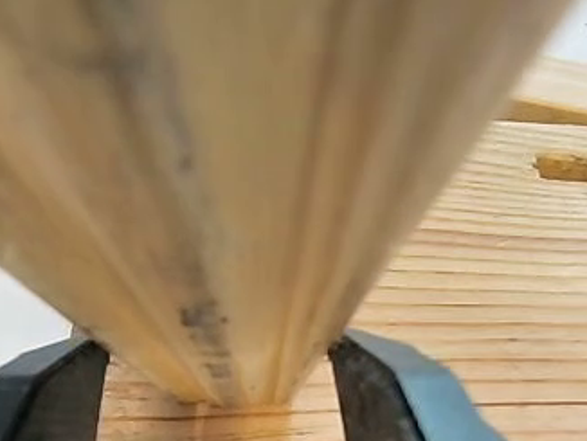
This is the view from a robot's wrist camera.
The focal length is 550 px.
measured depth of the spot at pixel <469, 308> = 150 millimetres.
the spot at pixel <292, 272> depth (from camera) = 69 millimetres.
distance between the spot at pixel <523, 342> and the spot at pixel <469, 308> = 16 millimetres.
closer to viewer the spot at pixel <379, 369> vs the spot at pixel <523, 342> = The spot at pixel <379, 369>.
